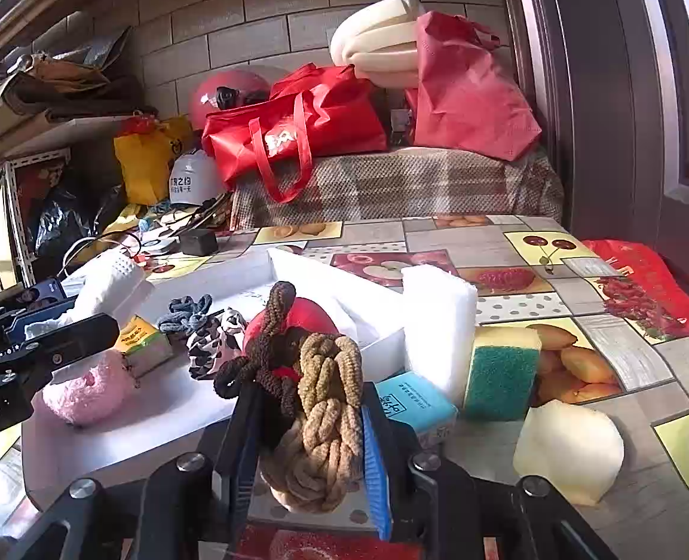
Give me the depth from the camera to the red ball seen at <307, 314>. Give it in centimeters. 25.1 centimeters.
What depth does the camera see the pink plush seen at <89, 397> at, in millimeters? 204 millimeters.
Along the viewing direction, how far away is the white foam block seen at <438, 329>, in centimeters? 21.6 centimeters.
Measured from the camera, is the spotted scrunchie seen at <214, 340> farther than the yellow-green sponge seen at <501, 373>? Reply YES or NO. YES.
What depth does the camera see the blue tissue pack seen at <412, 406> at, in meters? 0.200 meters.
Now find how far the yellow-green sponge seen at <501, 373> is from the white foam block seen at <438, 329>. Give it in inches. 1.9 inches.
